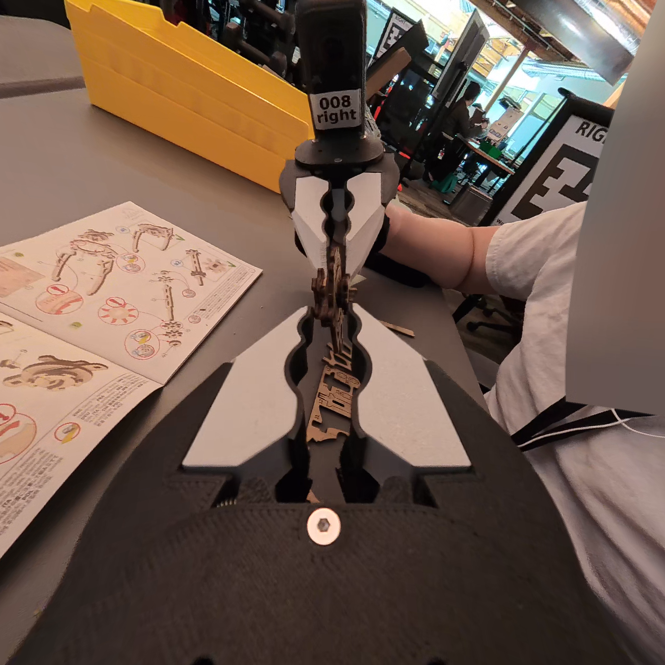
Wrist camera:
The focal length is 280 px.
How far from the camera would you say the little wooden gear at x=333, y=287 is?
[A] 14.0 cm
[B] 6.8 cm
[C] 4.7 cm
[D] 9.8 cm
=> [A] 14.0 cm
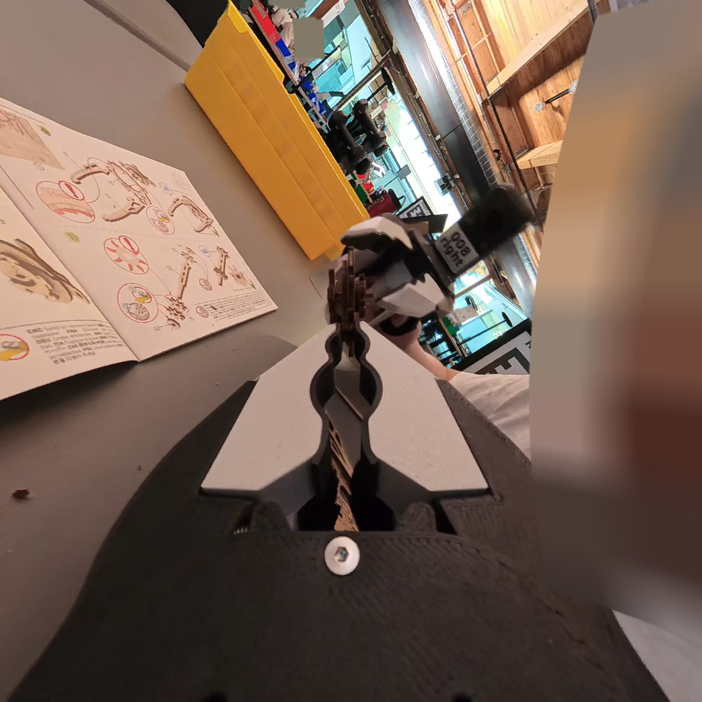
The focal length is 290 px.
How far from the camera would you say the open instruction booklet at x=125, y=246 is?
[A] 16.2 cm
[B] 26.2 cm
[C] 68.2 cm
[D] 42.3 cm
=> [A] 16.2 cm
